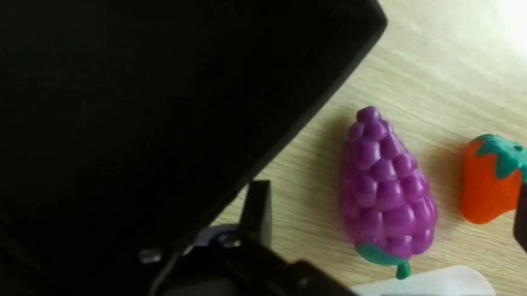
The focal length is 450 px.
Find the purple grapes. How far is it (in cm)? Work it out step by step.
Location: (390, 197)
Edge pixels: (347, 136), (415, 255)
Apparent size = sqrt((415 - 347)**2 + (255 - 136)**2) = 137 px
True size ~ 6.5 cm
Distance from the camera = focal length * true size / apparent size = 450 * 6.5 / 137 = 21.4 cm
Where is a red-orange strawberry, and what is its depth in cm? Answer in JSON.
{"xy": [485, 191], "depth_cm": 23.7}
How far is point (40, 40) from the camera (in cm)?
17.7
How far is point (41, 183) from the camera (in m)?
0.183
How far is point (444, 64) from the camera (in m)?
0.250
